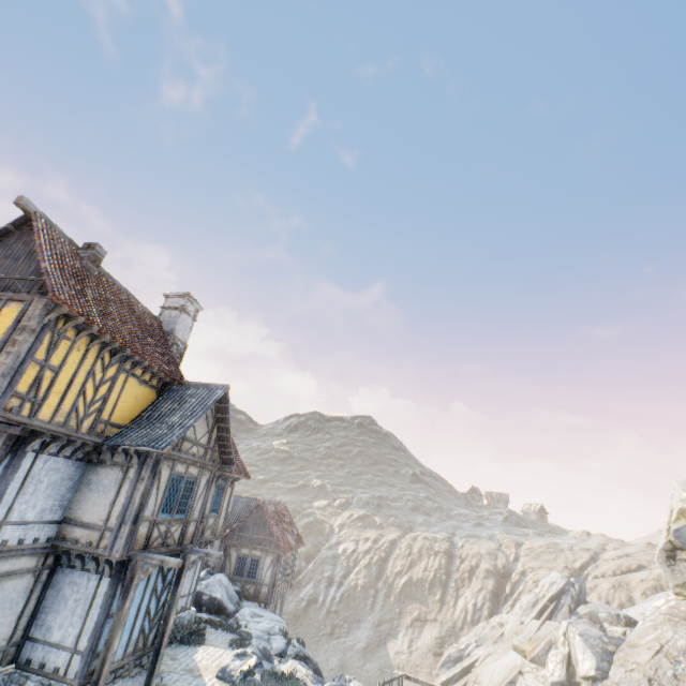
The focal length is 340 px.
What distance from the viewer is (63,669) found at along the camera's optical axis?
930 centimetres

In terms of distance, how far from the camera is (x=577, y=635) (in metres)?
26.8

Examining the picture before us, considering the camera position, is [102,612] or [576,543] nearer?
[102,612]

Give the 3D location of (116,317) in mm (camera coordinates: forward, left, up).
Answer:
(11828, 7818, 869)

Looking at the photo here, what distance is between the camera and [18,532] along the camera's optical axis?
930 cm

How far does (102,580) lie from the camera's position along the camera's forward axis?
10.2m

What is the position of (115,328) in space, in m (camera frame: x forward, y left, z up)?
(11.16, 7.41, 0.47)

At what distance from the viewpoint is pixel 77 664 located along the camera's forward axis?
30.5 feet

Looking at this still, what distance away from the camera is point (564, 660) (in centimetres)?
2605

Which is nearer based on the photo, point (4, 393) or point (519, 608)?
point (4, 393)

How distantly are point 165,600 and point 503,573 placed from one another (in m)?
52.7

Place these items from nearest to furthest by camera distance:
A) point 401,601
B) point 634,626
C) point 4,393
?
point 4,393, point 634,626, point 401,601

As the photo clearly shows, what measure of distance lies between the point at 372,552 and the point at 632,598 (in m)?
32.8

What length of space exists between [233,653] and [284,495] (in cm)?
6546

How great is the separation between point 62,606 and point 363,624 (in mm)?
41605

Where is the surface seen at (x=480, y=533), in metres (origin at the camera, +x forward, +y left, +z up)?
(67.69, -27.18, -37.55)

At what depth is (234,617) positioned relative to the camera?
720 inches

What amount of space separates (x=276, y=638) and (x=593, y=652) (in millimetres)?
24801

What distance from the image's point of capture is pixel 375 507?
74.8 meters

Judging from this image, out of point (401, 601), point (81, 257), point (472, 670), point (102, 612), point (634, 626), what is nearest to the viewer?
point (102, 612)

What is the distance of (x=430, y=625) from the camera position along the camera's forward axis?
4044cm

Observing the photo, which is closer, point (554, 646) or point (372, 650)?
point (554, 646)

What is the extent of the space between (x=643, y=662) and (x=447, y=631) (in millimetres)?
22070
